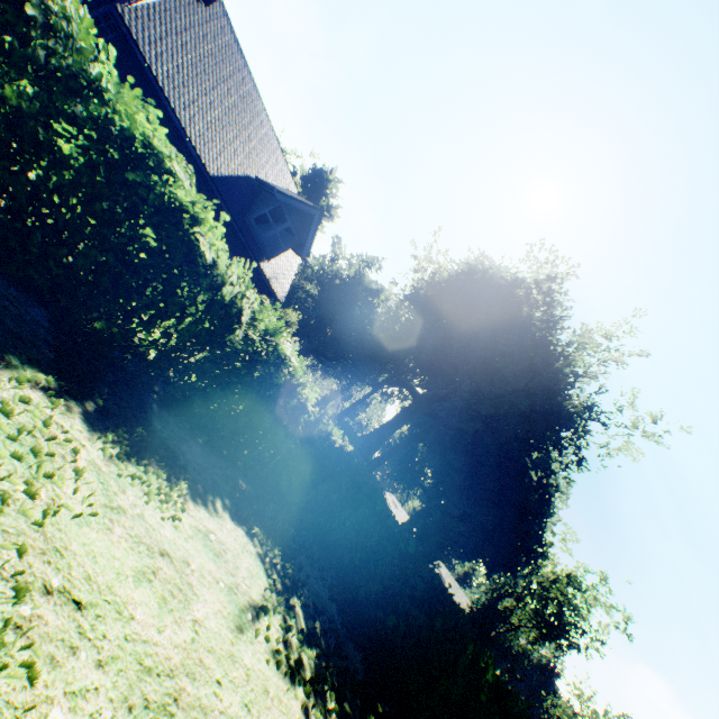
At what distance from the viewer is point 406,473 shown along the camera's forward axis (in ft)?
166

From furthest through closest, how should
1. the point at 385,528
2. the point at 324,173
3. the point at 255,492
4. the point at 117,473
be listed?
the point at 324,173 → the point at 385,528 → the point at 255,492 → the point at 117,473

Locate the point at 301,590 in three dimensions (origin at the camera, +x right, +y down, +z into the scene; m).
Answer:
(-1.09, 4.35, 6.78)

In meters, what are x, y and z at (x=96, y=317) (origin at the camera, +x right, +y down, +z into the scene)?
(-3.58, -0.57, 4.88)

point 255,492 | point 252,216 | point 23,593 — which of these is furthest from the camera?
point 252,216

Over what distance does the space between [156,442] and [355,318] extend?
55342mm

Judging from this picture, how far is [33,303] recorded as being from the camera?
4.20 m

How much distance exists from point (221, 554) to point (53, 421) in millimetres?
2650

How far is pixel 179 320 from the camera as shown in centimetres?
578

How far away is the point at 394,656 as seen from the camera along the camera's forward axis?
9055 millimetres

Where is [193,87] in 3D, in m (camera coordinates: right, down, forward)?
(-5.71, -9.40, 12.40)

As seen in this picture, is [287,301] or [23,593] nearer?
[23,593]

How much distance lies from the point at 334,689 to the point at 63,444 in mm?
5214

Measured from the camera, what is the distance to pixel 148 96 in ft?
36.6

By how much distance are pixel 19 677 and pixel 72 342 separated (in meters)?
3.69

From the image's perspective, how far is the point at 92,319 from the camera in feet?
15.9

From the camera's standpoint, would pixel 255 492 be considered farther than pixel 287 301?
No

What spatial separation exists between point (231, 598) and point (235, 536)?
4.11ft

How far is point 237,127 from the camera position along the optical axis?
14.8m

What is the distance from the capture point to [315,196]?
51.3 meters

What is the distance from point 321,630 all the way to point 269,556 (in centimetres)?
174

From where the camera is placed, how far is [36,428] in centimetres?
284

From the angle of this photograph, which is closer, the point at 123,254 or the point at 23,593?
the point at 23,593
